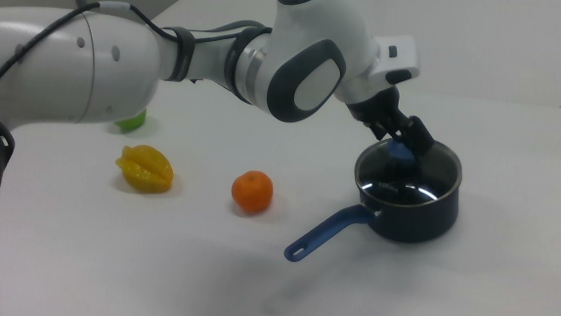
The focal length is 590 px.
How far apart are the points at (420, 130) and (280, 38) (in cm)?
25.9
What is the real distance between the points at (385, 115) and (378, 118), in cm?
1.0
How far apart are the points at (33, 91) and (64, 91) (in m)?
0.03
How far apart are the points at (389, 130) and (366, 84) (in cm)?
11.5
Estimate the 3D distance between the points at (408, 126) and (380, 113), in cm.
4.1
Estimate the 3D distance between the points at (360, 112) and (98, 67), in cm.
39.6
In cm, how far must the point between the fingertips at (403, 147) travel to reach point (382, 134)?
4.4
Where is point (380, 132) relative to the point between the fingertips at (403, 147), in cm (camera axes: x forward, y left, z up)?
2.4, 3.1, 2.2
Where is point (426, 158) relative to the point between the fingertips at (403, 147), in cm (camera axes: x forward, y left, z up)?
-4.8, -2.6, -1.3
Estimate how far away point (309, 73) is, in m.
0.68
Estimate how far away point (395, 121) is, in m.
0.83
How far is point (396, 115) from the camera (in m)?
0.83
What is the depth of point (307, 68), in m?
0.68
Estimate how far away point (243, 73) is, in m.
0.72
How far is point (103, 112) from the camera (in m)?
0.56
